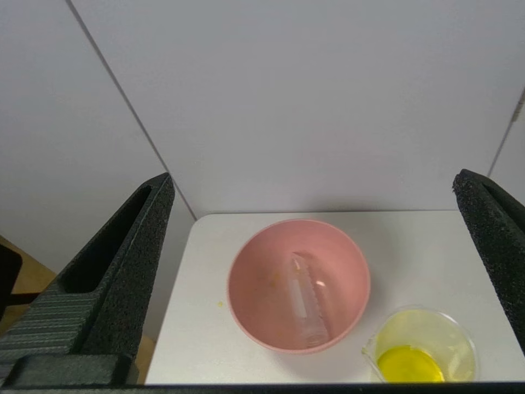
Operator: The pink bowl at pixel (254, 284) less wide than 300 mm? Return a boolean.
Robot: true
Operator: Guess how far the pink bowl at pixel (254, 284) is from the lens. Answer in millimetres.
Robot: I'd estimate 416 mm.
